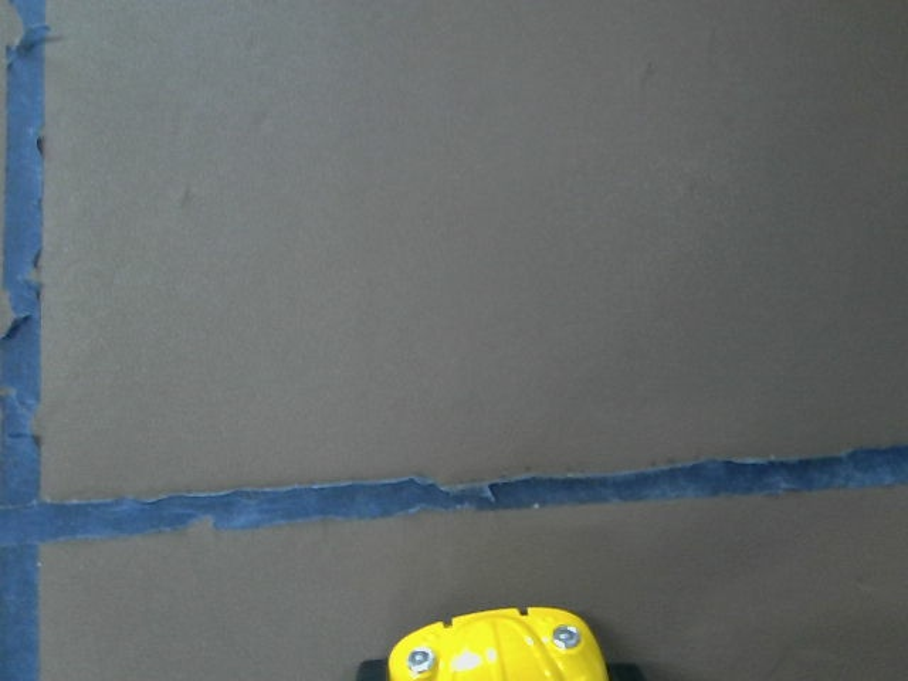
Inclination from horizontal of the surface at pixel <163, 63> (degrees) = 0 degrees
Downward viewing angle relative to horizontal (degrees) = 82 degrees
